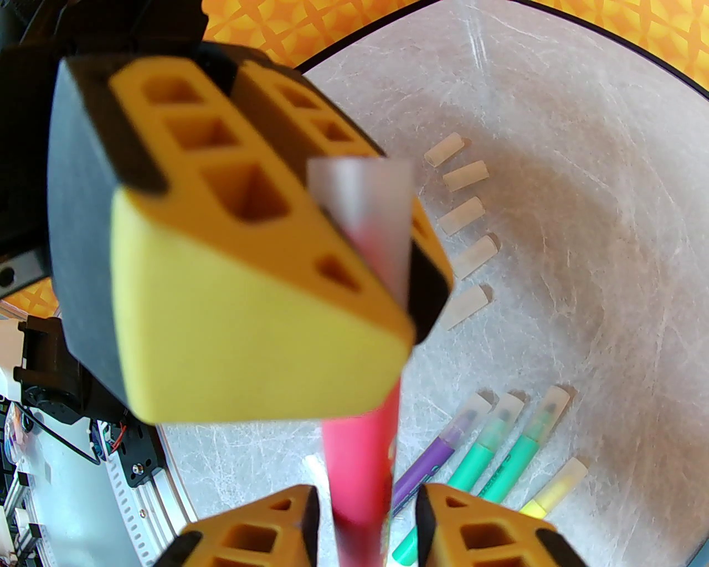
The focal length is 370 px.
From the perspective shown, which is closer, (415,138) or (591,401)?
(591,401)

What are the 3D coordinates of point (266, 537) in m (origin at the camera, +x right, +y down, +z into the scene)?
(-0.020, 0.051, 0.067)

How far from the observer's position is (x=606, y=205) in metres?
0.237

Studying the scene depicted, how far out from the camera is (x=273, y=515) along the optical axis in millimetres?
70

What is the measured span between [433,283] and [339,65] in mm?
504

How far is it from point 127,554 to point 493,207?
1.647ft

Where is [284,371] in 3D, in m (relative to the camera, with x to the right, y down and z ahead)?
(-0.010, 0.009, 0.049)

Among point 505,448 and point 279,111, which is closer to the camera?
point 279,111

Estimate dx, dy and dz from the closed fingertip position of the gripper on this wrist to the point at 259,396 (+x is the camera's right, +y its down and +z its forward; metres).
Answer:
(-0.016, -0.036, -0.039)

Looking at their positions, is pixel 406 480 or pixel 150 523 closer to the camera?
pixel 406 480

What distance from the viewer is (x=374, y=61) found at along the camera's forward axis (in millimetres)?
416

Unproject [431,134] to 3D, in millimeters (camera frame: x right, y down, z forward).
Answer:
(72, -163, 326)

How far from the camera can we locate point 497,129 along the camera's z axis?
0.302 m

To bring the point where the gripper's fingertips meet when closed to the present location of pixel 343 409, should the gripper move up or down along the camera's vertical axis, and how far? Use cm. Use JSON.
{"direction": "up", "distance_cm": 3.2}

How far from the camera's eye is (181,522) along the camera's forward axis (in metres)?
0.263

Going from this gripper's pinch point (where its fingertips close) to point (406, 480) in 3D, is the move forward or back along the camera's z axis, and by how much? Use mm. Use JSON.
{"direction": "forward", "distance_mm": 122}

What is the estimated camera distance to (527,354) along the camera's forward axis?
0.224 meters

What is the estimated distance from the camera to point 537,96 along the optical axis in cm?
30.2

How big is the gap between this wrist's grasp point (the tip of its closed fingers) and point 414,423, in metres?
0.152

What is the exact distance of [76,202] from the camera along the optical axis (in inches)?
1.49

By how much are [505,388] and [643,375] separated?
0.101m

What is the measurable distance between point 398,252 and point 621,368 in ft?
0.727

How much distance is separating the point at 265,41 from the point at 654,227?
54.3cm

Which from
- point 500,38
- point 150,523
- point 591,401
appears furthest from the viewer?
point 500,38

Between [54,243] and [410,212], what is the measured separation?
6.2cm

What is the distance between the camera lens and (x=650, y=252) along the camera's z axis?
21.0cm

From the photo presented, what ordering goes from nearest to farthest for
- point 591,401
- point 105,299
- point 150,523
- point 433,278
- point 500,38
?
point 105,299
point 433,278
point 591,401
point 150,523
point 500,38
